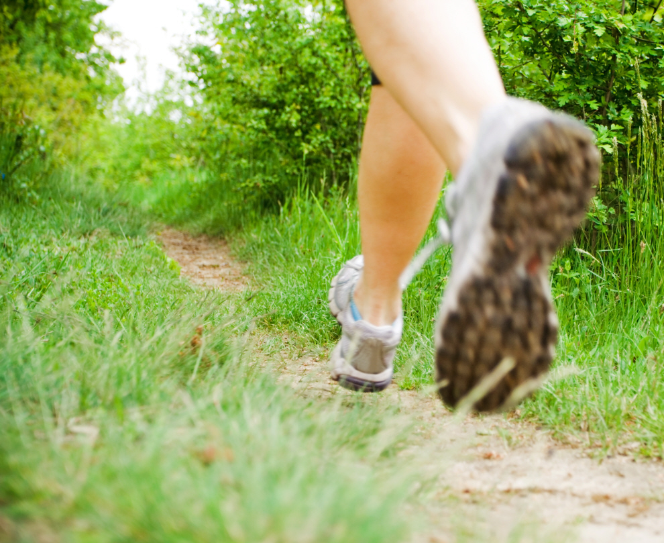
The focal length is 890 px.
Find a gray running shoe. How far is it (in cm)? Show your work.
Location: (510, 249)
Edges: (475, 407), (542, 107)
Span in the image = sqrt((542 - 475)^2 + (407 - 107)^2) = 307 px
True span ≈ 25.0 cm
Depth = focal length * true span / span in the image = 890 * 25.0 / 307 = 72.5 cm
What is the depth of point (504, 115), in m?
0.719
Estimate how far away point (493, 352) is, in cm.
72.3
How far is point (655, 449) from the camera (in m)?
0.889
